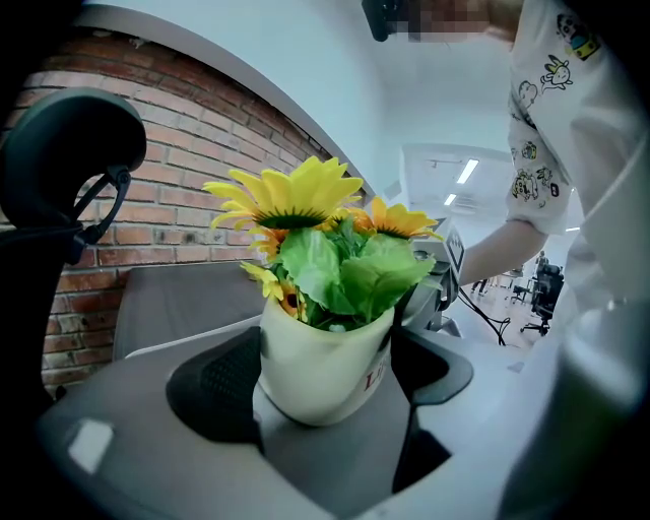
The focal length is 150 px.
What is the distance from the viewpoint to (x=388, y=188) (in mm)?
1442

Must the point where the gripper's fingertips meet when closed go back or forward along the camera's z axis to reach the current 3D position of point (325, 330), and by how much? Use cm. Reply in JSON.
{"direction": "back", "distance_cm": 3.8}

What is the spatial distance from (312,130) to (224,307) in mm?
806

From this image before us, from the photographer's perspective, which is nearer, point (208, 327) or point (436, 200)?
point (208, 327)

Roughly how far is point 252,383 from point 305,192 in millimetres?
109

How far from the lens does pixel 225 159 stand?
1.363ft

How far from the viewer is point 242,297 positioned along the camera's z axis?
0.29m

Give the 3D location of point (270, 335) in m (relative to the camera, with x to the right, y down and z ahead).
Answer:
(-0.032, 0.044, 0.078)

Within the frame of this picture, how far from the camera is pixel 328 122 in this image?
0.62 meters

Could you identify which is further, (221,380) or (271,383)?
(271,383)

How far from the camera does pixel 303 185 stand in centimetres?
6.6

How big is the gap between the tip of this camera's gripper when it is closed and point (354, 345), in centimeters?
4.2

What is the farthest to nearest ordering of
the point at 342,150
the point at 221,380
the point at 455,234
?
the point at 342,150 → the point at 455,234 → the point at 221,380

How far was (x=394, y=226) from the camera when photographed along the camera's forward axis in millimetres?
92

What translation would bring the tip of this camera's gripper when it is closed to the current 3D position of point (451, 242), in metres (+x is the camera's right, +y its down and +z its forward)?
(0.143, -0.073, 0.046)

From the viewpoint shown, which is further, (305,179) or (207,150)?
(207,150)

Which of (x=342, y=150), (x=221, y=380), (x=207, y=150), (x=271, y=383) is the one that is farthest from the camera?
(x=342, y=150)

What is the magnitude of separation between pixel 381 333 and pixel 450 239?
0.16m

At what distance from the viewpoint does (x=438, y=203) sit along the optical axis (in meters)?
4.37

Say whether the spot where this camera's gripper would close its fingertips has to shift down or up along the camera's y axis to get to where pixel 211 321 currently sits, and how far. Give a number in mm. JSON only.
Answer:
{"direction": "down", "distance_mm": 44}

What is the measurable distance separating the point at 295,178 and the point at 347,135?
1.04 metres

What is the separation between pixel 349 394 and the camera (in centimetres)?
7.5

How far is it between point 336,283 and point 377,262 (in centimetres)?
2.2

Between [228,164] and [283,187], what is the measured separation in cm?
56.8

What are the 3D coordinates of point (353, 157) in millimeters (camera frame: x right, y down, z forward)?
(180, -678, 916)

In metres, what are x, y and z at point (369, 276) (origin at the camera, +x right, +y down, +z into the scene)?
(0.020, 0.009, 0.070)

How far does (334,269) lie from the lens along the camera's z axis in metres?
0.07
